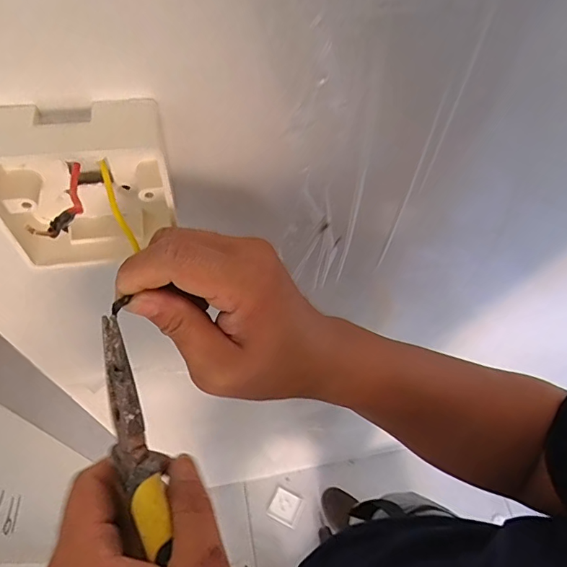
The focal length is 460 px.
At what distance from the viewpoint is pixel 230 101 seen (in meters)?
0.221

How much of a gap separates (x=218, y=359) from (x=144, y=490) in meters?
0.069

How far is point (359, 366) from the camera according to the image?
282 mm

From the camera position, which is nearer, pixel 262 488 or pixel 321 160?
pixel 321 160

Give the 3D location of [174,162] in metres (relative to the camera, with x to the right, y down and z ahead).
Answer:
(-0.060, -0.067, 0.254)

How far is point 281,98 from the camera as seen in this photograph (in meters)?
0.225

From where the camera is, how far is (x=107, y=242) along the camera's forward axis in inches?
10.53

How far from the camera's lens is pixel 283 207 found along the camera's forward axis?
0.305 meters

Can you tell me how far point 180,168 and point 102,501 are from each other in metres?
0.174

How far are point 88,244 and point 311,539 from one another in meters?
1.267

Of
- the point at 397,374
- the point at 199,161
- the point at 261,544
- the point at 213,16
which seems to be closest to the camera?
the point at 213,16

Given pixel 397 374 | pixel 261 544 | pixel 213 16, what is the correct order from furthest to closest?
1. pixel 261 544
2. pixel 397 374
3. pixel 213 16

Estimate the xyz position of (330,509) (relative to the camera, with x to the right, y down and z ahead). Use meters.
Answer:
(0.134, 0.643, 1.303)

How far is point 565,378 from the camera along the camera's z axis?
1185mm

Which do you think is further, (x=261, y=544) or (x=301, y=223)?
(x=261, y=544)

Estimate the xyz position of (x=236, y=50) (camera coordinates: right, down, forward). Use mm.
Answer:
(-20, -101, 198)

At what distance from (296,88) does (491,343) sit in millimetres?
1191

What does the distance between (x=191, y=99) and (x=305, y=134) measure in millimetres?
65

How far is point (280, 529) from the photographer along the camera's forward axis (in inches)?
51.18

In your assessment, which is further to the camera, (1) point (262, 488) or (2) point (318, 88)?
(1) point (262, 488)

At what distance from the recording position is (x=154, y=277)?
0.705ft

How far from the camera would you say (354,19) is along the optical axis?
198 millimetres

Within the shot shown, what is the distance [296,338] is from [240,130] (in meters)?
0.114
